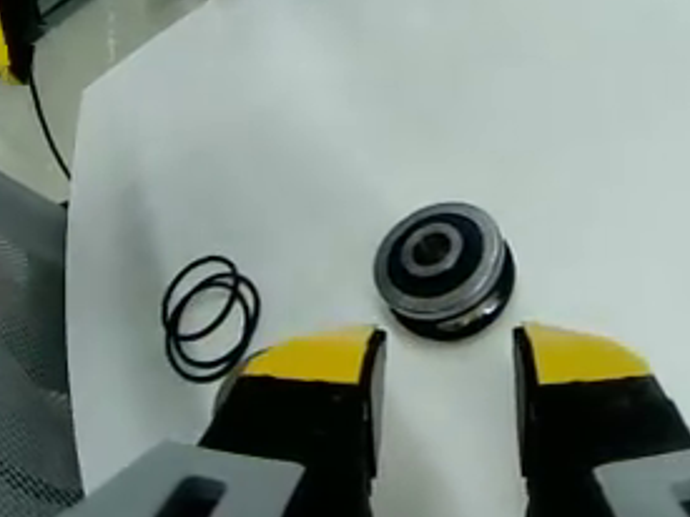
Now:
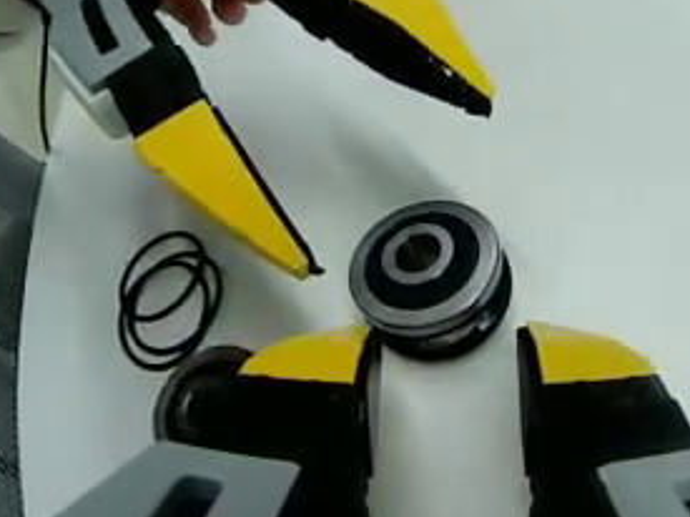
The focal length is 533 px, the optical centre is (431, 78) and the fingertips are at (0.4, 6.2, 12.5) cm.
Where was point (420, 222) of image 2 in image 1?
[433, 221]
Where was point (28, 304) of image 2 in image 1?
[70, 331]
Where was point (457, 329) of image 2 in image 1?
[469, 312]
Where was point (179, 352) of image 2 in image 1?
[225, 363]
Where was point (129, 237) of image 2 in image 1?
[166, 263]
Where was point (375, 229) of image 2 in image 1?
[394, 230]
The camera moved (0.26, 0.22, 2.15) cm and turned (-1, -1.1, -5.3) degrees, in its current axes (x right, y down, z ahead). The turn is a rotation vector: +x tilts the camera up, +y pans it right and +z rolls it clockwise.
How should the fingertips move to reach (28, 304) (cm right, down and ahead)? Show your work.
Same point in image 1: (70, 331)
Lens distortion: too large to triangulate
Estimated depth ~ 17.8 cm
Right of the camera ~ -18.7 cm
Down from the camera ~ 10.5 cm
From the fingertips = (right, down, depth) - fingertips = (-18.7, 10.5, 17.8) - (0.4, 6.2, 12.5) = (-19.1, 4.3, 5.3) cm
If I closed now, would that point be between the fingertips? no
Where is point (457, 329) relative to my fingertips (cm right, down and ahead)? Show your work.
Same point in image 1: (469, 312)
Lens distortion: too large to triangulate
Estimated depth ~ 11.8 cm
Right of the camera ~ 0.6 cm
Down from the camera ~ 6.0 cm
From the fingertips = (right, down, depth) - fingertips = (0.6, 6.0, 11.8) - (0.4, 6.2, 12.5) = (0.2, -0.2, -0.7) cm
If I closed now, would that point be between the fingertips? yes
